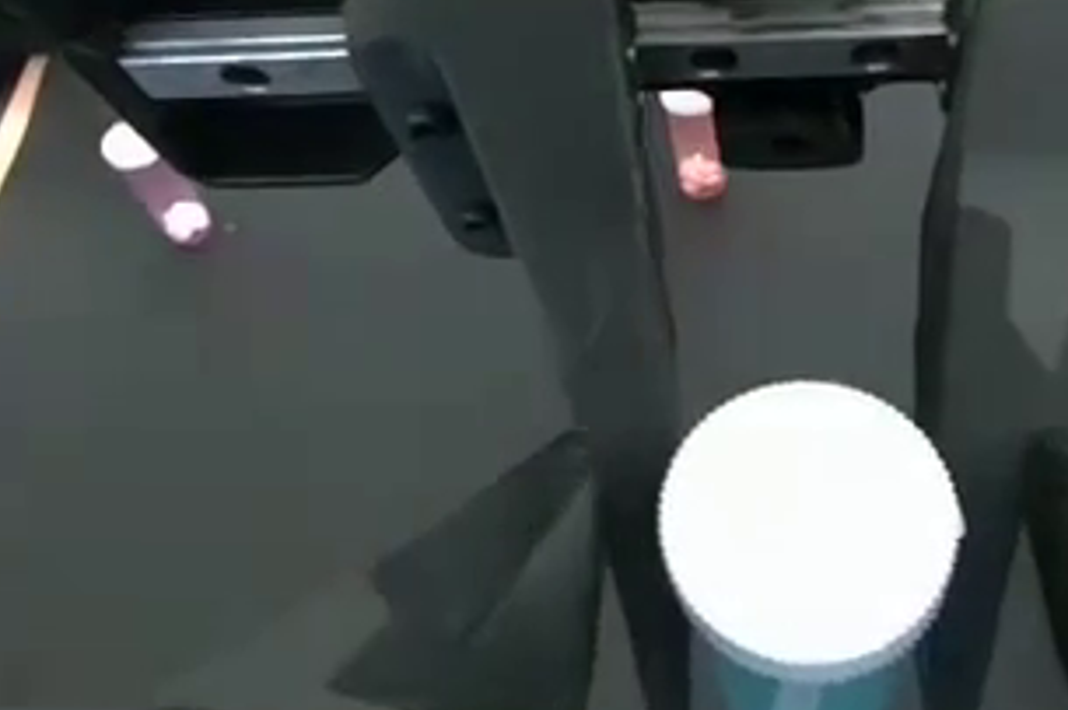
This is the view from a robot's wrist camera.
the white cap near (814, 522) physical width - 3 cm
the white cap near (814, 522) distance from lens - 10 cm
